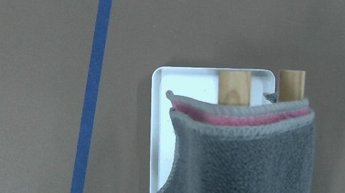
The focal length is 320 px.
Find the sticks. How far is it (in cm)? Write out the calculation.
Position in the image: (234, 87)
Edges: (234, 70), (234, 105)
Apparent size = 105 - 70 = 35 px
True size ~ 1.5 cm
Depth = focal length * true size / apparent size = 320 * 1.5 / 35 = 13.7 cm
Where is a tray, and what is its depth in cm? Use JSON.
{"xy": [159, 129], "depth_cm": 27.0}
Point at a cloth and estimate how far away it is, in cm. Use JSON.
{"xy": [241, 184], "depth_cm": 13.7}
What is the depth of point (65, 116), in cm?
25.9
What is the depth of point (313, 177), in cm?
29.7
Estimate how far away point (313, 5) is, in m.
0.285
